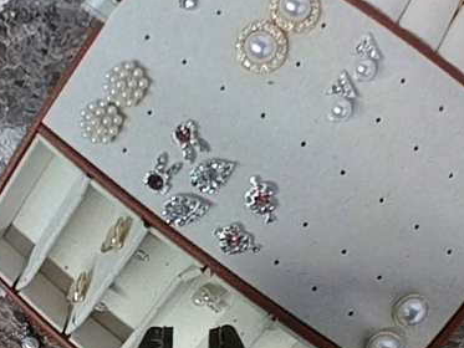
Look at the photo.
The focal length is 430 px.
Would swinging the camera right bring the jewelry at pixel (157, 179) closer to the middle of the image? no
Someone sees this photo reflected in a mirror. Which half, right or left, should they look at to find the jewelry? right
